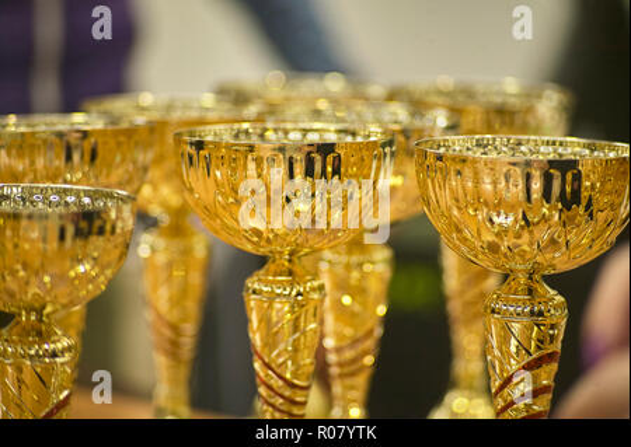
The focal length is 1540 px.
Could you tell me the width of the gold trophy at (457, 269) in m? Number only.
0.116

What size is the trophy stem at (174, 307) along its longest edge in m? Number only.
0.137

